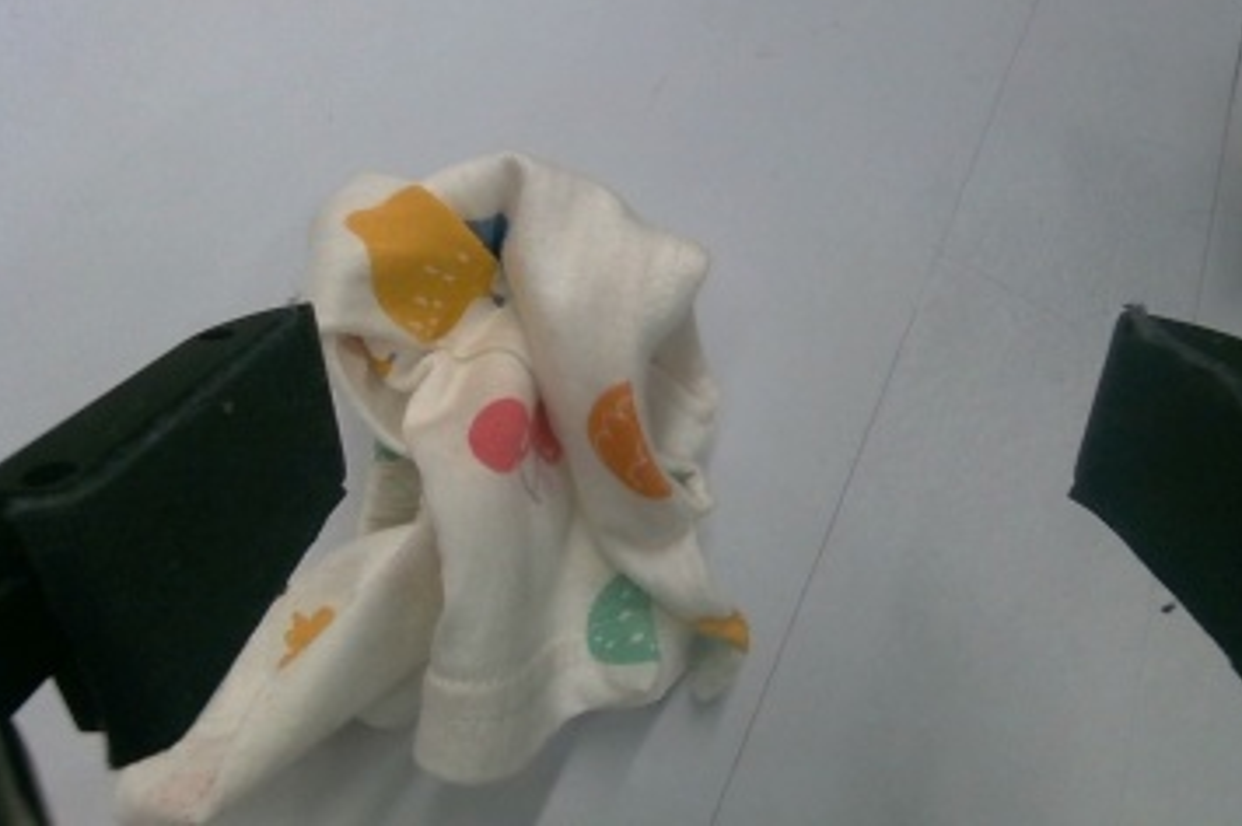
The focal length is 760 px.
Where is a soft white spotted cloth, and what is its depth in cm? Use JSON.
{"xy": [516, 607], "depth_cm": 13.2}
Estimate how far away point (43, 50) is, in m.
0.218
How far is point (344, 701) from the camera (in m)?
0.129
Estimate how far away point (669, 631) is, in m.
0.159
